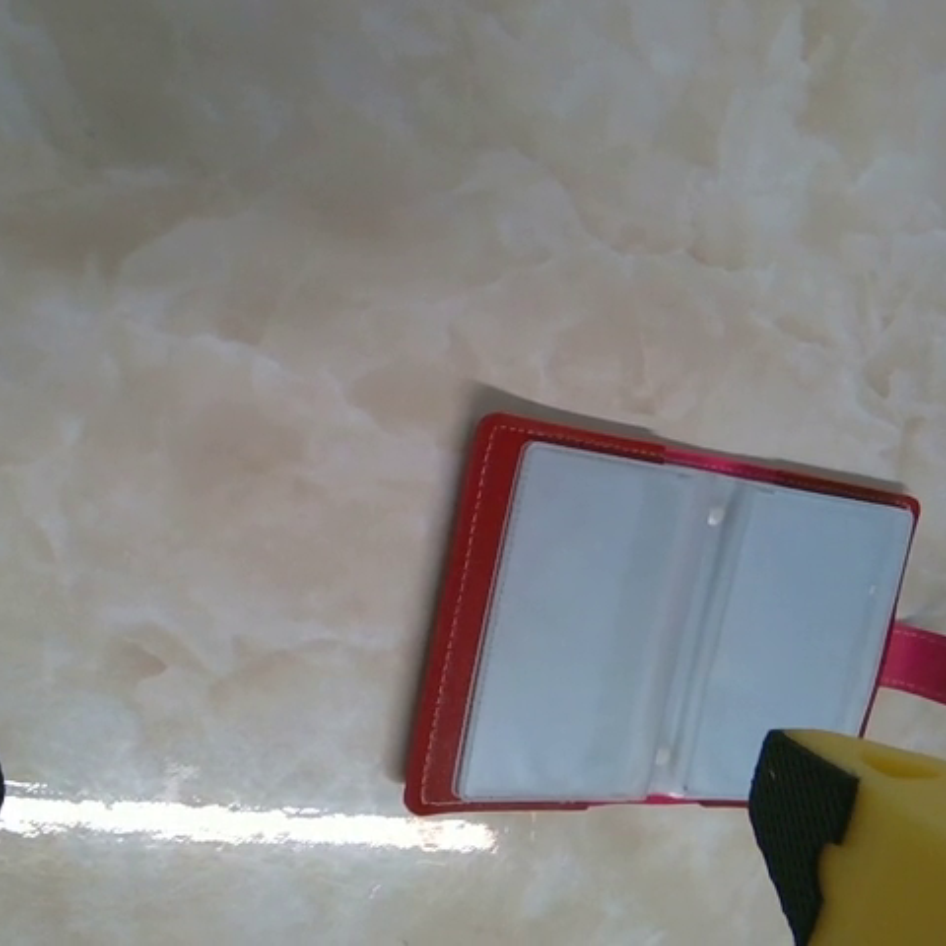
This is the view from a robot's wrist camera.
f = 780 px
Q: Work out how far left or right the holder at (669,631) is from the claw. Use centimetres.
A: 8.1 cm to the right
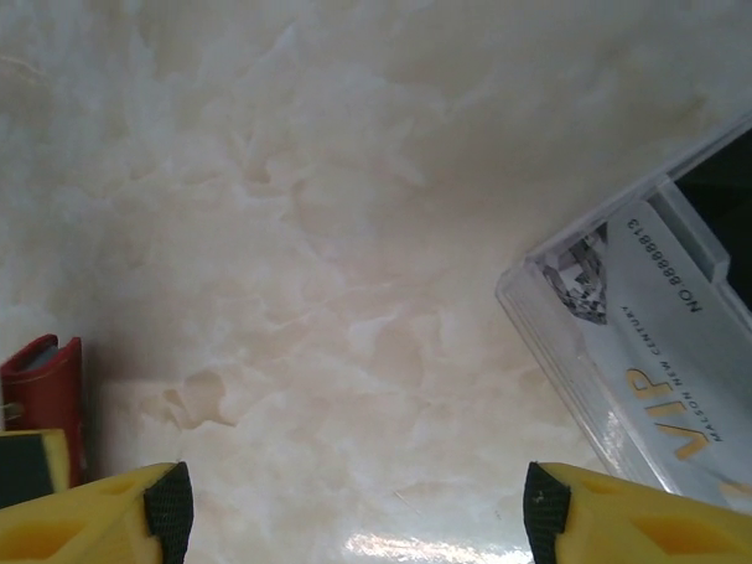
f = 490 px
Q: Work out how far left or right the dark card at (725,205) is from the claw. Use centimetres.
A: 7.6 cm to the right
